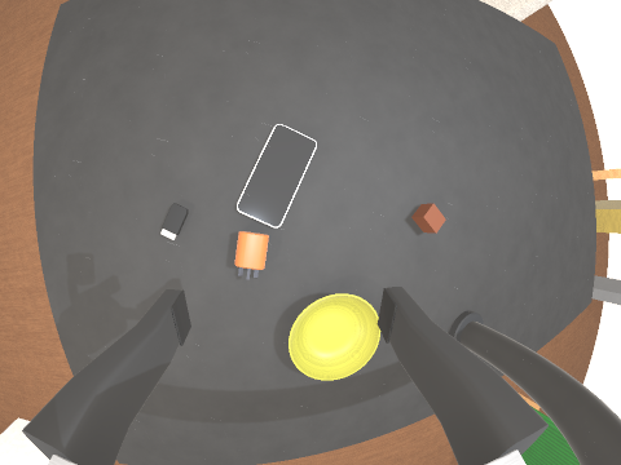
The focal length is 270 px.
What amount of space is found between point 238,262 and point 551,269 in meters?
0.824

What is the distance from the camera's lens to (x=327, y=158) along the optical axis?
412 mm

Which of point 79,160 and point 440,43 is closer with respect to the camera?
point 79,160

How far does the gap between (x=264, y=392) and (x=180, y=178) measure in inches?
14.57

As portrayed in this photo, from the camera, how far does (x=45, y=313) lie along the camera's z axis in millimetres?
938

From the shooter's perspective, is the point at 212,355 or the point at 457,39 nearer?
the point at 212,355

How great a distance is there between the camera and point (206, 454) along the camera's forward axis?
385 mm

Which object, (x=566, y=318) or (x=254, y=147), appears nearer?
(x=254, y=147)

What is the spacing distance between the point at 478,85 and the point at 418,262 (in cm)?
43.1

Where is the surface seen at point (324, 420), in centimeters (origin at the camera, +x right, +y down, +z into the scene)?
(3.4, 35.1, 43.2)

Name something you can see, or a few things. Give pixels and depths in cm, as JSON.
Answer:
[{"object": "bowl", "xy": [334, 337], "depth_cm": 42.2}, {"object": "plug", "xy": [251, 252], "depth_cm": 35.8}, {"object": "block", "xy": [428, 218], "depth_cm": 41.6}, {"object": "phone", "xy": [277, 176], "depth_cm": 38.8}]

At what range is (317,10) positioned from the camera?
39.9cm

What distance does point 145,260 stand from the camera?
0.356m

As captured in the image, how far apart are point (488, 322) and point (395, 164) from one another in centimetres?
41.4

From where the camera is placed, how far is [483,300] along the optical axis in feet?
1.645

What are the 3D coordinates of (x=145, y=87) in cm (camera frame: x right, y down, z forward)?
(-25.9, -23.7, 34.1)

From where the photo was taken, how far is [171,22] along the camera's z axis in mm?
341

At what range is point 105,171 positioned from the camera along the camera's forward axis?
0.334 metres
